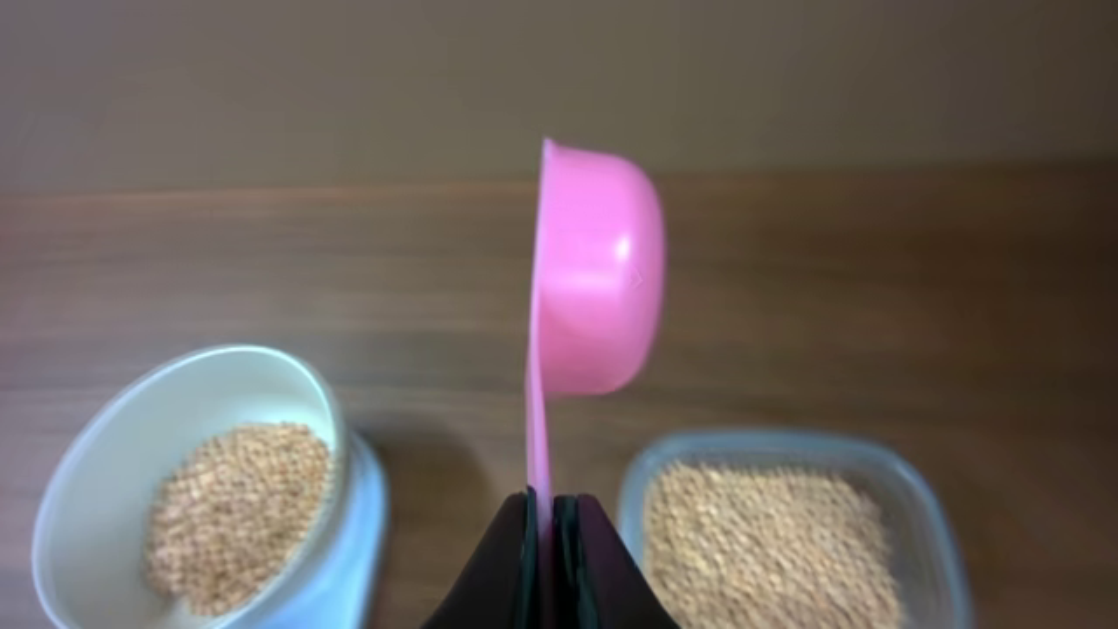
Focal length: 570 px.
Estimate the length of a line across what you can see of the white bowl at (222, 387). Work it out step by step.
Actual size ≈ 17.0 cm
Edges: (48, 487), (343, 487)
Size in the image = 343 − 48 = 295 px
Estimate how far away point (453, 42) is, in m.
0.443
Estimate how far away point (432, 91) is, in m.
0.483
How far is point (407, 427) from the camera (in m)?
0.422
